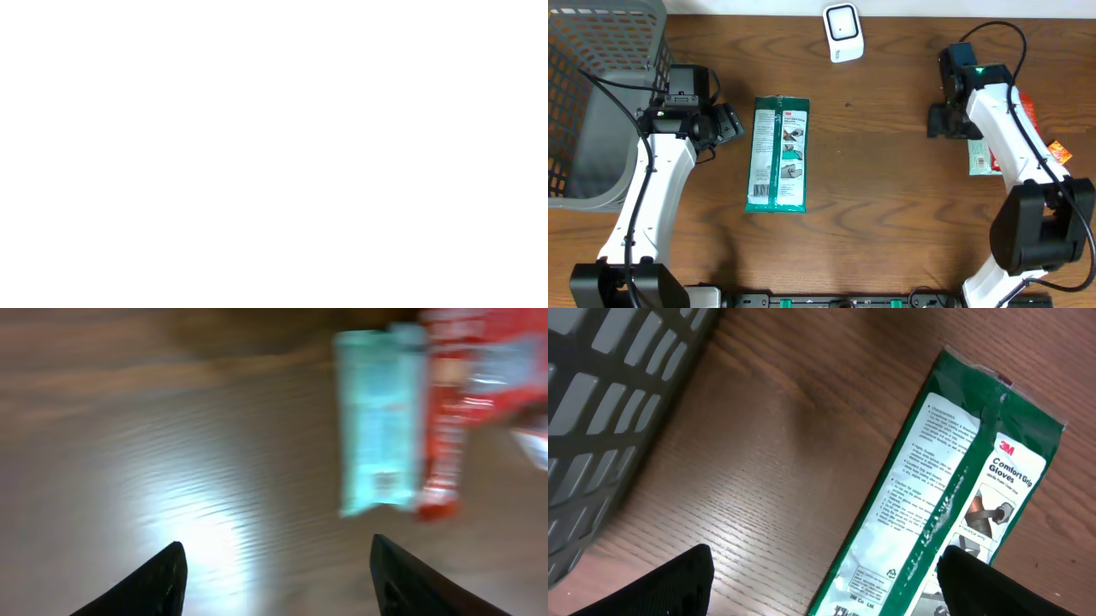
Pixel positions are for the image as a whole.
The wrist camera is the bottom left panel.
In the real scene, the red packet located at column 463, row 393 and the surface at column 283, row 476 are separated by 127 mm, point to point.
Seen from the camera, the red packet located at column 463, row 393 lies at a depth of 172 mm.
The camera is separated from the surface at column 66, row 367 by 157 mm.
Of the surface at column 367, row 346 and the surface at column 96, row 551, the more remote from the camera is the surface at column 96, row 551.
In this image, the depth of the pale teal packet located at column 381, row 419 is roughly 182 mm.
The distance from the camera to the surface at column 385, row 359 is 170 mm.
Relative to the camera, the surface at column 283, row 476 sits at a depth of 203 mm.
